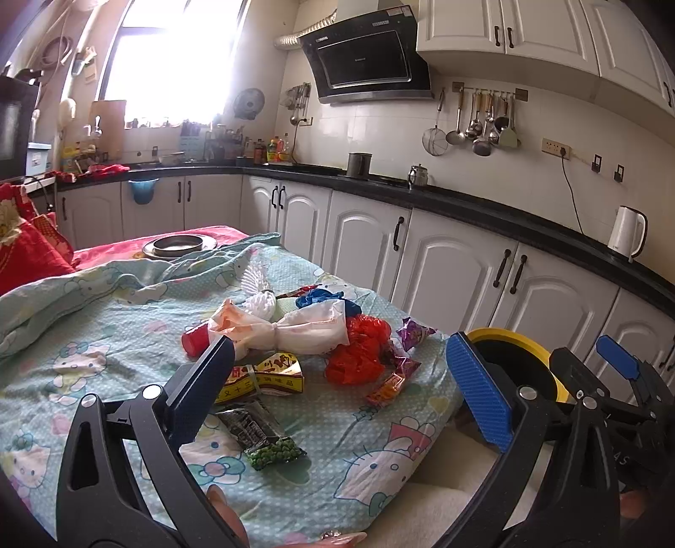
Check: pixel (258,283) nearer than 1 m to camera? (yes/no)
yes
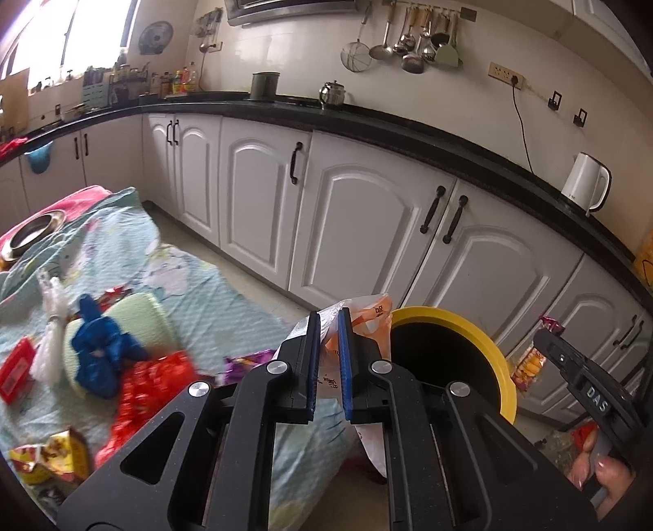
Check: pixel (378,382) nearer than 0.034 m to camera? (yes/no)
no
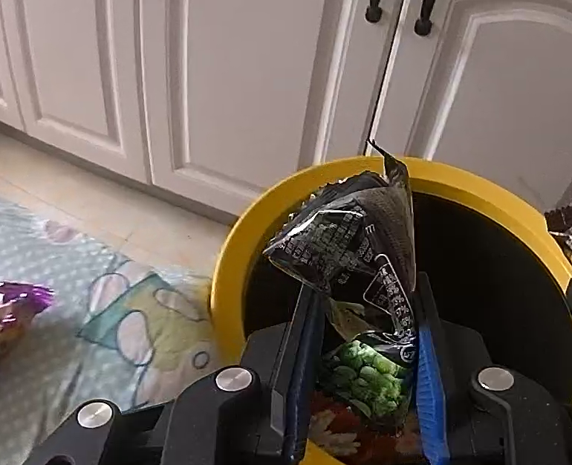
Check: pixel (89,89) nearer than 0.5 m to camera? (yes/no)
no
